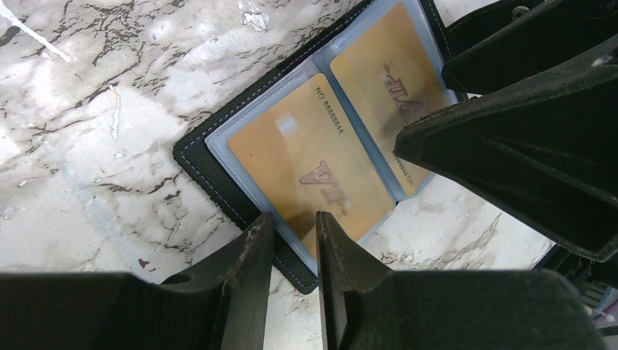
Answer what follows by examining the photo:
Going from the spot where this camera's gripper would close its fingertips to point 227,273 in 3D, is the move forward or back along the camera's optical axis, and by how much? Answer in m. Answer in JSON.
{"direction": "back", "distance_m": 0.072}

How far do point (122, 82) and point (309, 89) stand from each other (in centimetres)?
7.4

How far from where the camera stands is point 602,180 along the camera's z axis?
9.5 cm

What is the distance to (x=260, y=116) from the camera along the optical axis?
0.439 feet

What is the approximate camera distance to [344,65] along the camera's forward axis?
148 mm

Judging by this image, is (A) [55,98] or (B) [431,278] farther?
(A) [55,98]

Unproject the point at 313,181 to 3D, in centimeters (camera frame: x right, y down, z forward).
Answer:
(0.1, 0.1, 15.2)

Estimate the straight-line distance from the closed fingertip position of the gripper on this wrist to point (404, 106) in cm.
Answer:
8.3

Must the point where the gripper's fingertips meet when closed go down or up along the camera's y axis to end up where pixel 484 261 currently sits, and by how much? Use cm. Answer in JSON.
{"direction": "down", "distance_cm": 4.7}

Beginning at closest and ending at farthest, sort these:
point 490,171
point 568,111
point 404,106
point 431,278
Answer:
point 431,278, point 568,111, point 490,171, point 404,106

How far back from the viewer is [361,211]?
0.168 metres

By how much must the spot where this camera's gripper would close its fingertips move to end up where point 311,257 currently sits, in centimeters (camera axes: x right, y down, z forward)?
(0.7, 2.1, 1.0)

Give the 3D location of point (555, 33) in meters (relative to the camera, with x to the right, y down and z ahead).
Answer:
(0.108, -0.065, 0.139)

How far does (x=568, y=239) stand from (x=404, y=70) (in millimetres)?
105

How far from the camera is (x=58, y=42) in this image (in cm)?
10.7

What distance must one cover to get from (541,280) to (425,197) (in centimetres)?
17.7

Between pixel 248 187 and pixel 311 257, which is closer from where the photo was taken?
pixel 248 187

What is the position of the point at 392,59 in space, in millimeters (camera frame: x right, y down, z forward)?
(41, -61, 160)

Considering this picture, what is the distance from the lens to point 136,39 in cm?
11.7

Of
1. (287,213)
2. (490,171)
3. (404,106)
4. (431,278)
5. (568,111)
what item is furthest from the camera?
(404,106)

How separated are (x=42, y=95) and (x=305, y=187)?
10.5cm

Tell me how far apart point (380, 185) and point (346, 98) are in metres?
0.050

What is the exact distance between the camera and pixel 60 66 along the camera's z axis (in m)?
0.109

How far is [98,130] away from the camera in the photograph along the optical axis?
117 mm

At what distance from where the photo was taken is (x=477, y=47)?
15.9 cm

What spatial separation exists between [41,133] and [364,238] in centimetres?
14.8

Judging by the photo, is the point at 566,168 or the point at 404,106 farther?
the point at 404,106
